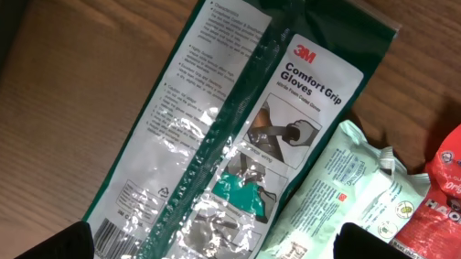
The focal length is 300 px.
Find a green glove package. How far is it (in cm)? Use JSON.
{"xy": [281, 47], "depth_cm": 21.1}
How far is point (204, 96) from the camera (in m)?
0.219
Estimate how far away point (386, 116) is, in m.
0.229
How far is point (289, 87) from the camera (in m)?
0.212
